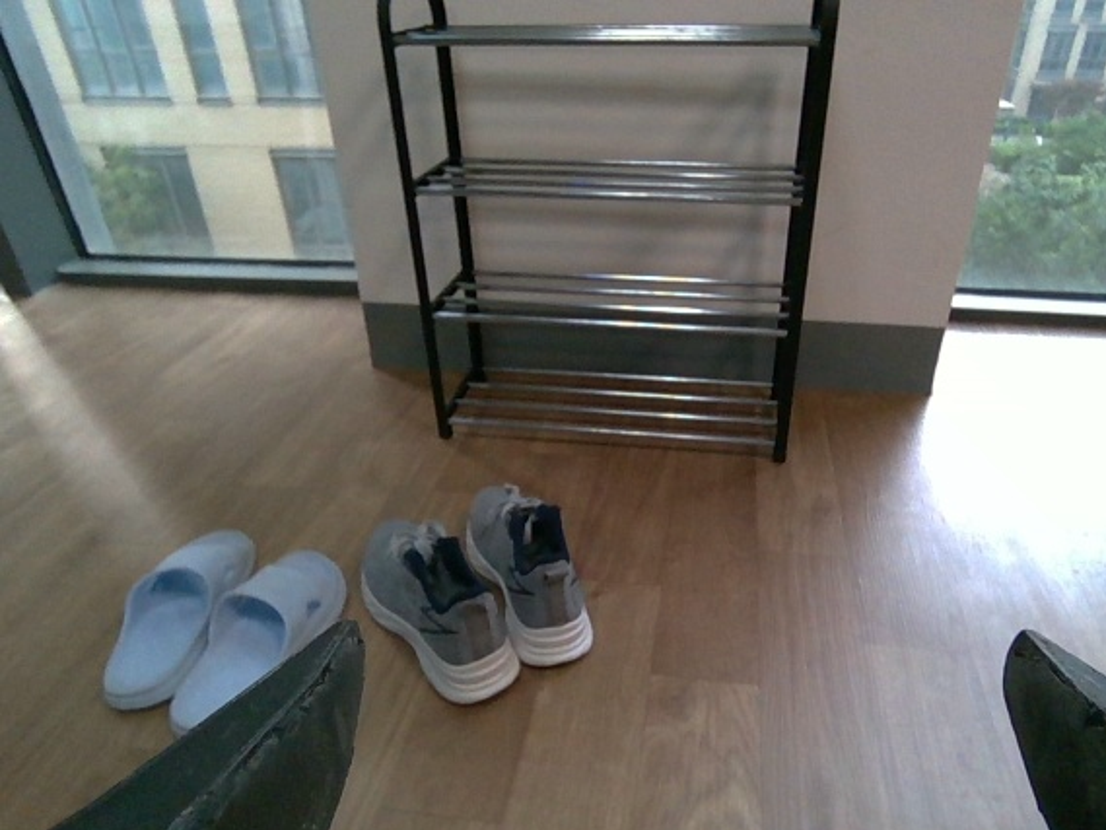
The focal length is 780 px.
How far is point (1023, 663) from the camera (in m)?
0.096
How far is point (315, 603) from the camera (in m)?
0.781
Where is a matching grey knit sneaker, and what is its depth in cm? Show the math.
Location: (516, 539)
Edges: (499, 486), (551, 666)
Size in the image = sqrt((551 - 499)**2 + (666 - 486)**2) = 187 px
True size ~ 18.7 cm
Depth = focal length * true size / size in the image = 780 * 18.7 / 187 = 78.0 cm
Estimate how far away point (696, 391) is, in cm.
120.0
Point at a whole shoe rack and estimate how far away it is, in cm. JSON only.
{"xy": [685, 409], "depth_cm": 116.2}
